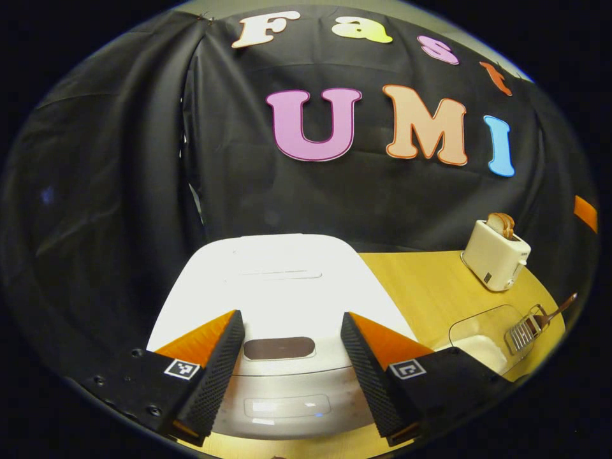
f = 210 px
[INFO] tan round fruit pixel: no tan round fruit in view
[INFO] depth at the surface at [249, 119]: 0.551m
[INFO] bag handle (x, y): not in this picture
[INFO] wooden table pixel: [421, 287]
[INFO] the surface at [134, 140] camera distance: 0.352m
